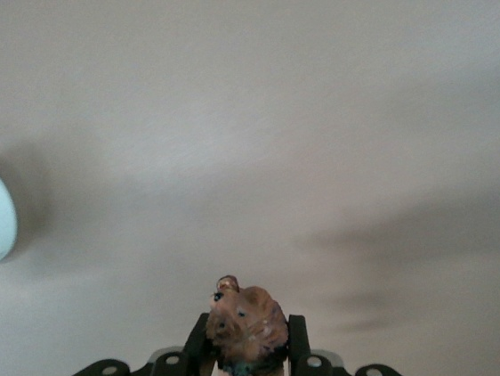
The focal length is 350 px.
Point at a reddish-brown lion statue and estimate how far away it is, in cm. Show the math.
Position in the image: (245, 322)
Edges: (218, 351), (284, 351)
Size in the image = 284 - 218 = 66 px
Physical size ~ 2.4 cm
Depth = focal length * physical size / size in the image = 350 * 2.4 / 66 = 12.7 cm
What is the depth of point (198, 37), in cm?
24.8
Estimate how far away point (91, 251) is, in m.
0.318
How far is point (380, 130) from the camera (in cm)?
23.8
